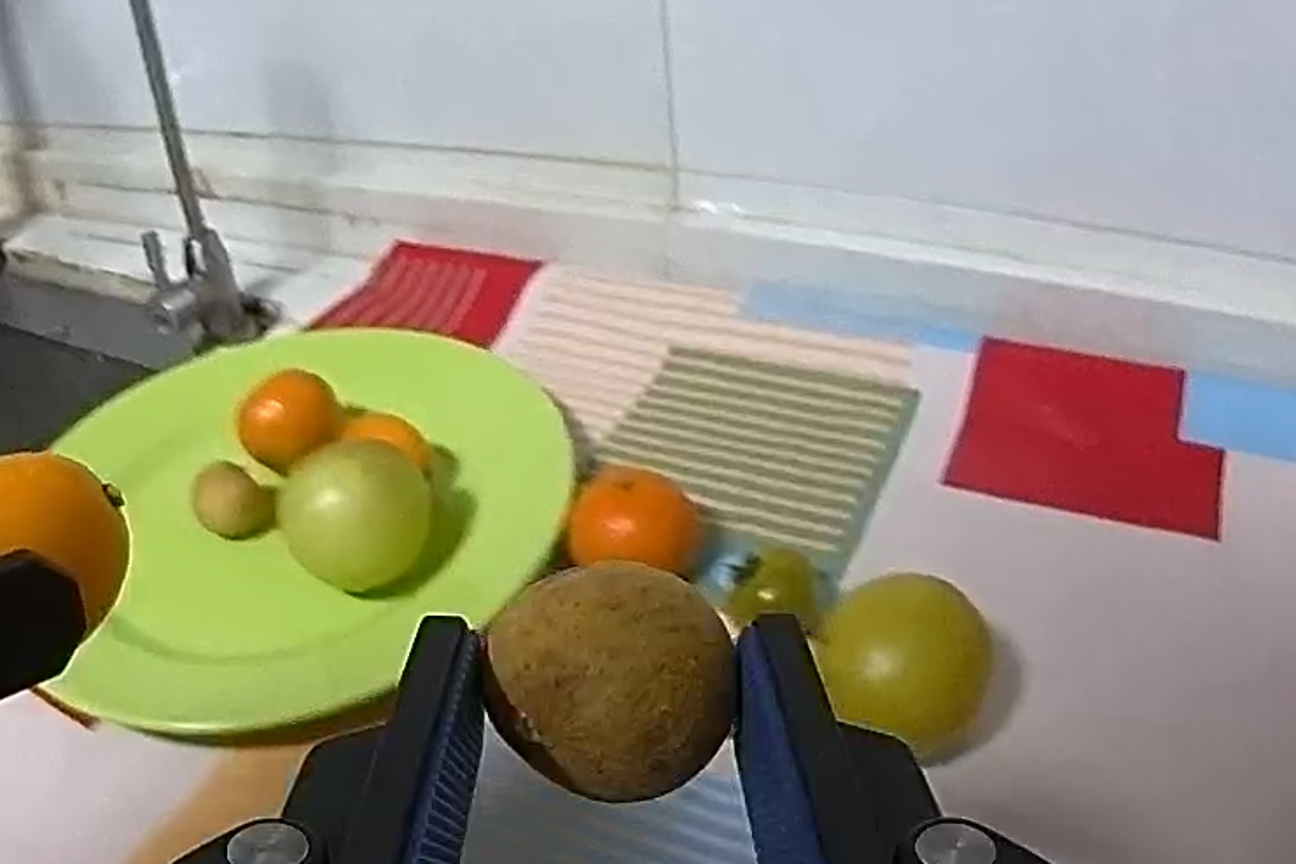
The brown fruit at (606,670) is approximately 0.027 m in width.
